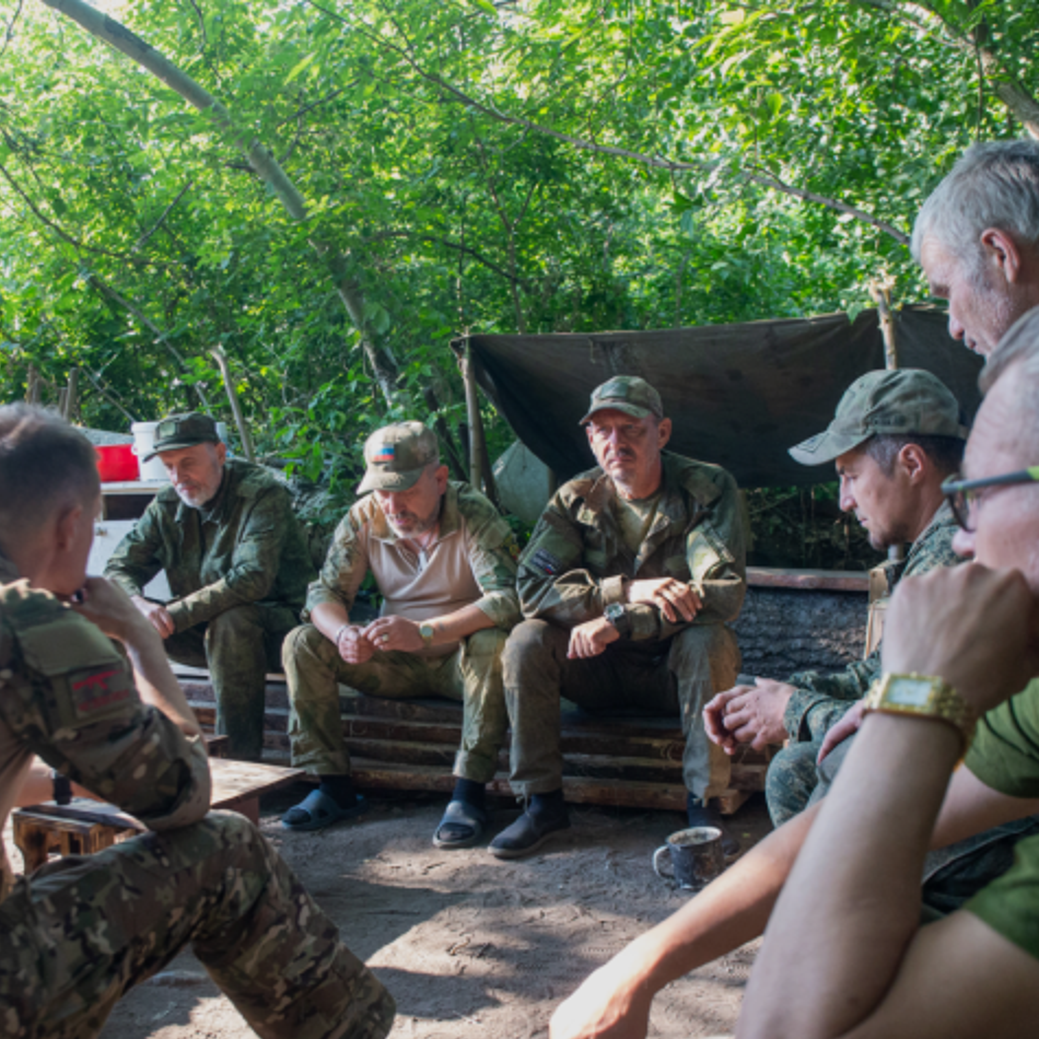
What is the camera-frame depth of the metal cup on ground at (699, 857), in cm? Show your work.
Edges: (652, 854), (736, 853)
Actual span across the line of sight ≈ 26.0 cm
Span in pixels = √((736 - 652)² + (854 - 853)²) = 84 px
Focal length ≈ 1100 px
Distance from the camera = focal length · actual span / span in pixels = 1100 · 26.0 / 84 = 340.5 cm
